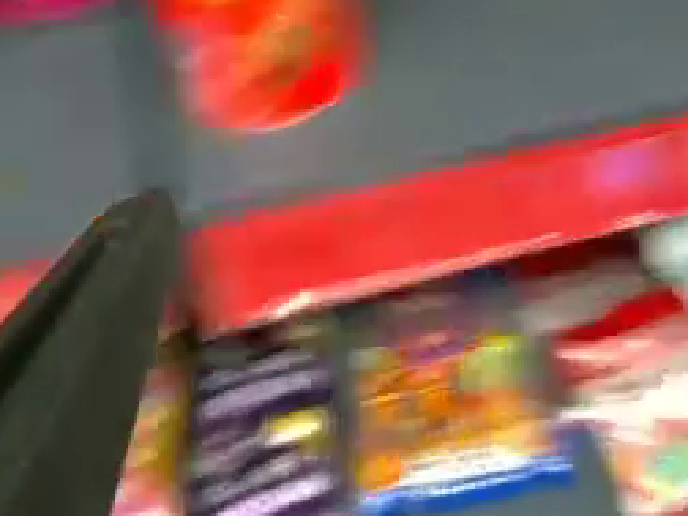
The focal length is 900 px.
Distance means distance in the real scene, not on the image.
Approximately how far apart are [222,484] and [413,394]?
0.532 feet

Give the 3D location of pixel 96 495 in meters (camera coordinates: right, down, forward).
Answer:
(-0.026, 0.026, 0.102)

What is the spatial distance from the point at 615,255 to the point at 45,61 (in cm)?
53.3

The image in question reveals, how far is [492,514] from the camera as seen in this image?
65.1 centimetres

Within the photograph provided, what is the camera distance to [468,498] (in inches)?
25.60

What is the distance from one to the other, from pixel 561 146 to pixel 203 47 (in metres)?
0.135

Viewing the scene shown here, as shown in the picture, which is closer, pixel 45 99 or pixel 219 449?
pixel 45 99

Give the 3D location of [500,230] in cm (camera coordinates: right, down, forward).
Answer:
(6.0, -1.0, 32.1)

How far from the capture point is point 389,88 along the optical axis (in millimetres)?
351

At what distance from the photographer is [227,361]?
0.761 meters

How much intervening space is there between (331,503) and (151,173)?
0.400m

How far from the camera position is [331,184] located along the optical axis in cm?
31.8

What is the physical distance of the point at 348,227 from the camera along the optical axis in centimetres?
31.7

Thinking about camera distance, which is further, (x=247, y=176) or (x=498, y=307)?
(x=498, y=307)

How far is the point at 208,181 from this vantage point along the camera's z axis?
33.1 cm

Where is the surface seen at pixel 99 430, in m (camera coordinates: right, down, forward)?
(-0.026, 0.019, 0.103)

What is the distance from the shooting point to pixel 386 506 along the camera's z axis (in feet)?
2.135

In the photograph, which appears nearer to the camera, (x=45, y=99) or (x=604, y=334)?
(x=45, y=99)

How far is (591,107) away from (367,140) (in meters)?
0.086

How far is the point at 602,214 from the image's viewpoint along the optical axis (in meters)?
0.322

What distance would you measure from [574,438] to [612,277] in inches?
6.16
